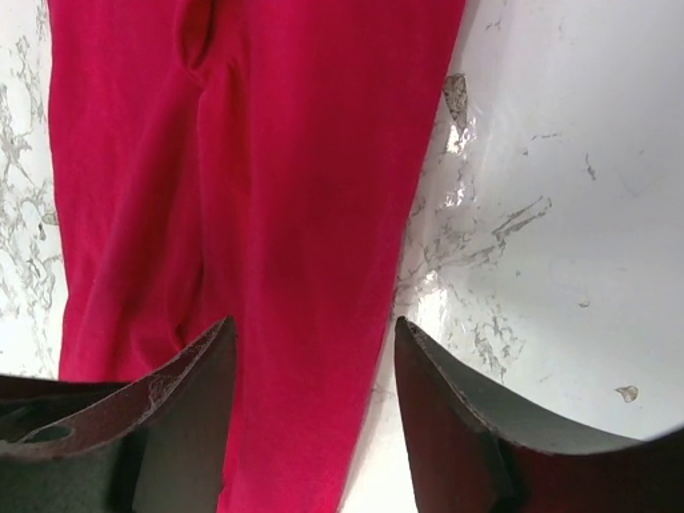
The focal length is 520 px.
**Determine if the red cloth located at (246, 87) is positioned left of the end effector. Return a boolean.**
true

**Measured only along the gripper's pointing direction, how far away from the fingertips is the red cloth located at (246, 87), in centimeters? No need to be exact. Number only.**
7

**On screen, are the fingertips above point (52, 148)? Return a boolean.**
false

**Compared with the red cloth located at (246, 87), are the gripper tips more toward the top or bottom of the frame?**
bottom

